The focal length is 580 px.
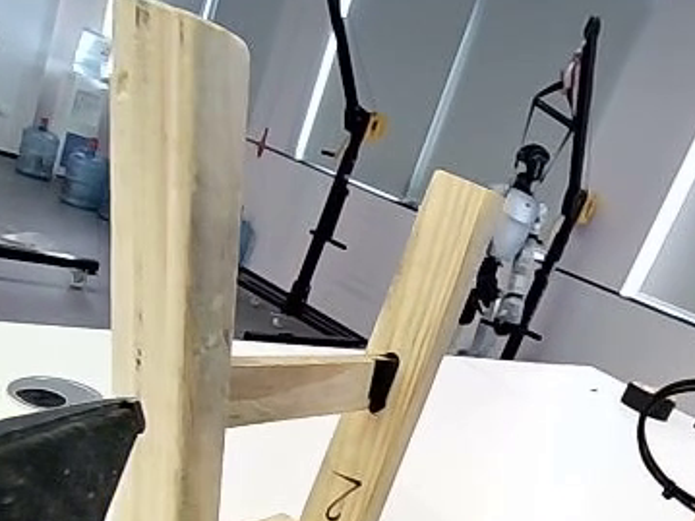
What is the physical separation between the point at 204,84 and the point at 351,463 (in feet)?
0.613

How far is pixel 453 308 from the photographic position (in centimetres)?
26.1

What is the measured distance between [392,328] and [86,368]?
313 mm

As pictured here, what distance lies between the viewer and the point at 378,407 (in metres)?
0.270

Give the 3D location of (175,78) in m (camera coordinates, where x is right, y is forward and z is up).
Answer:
(-0.041, 0.166, 0.043)

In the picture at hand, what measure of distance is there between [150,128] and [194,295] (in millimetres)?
44

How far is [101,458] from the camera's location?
90mm

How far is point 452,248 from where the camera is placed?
0.256 m

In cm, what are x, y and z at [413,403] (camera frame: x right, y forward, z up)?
(3.0, 27.0, -6.7)

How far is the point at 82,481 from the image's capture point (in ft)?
0.281

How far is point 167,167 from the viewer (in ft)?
0.556

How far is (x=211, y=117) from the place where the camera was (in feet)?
0.557

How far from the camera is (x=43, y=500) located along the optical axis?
3.04 inches

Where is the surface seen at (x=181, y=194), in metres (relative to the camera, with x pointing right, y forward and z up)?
(-0.042, 0.169, 0.016)

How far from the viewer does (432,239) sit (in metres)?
0.263
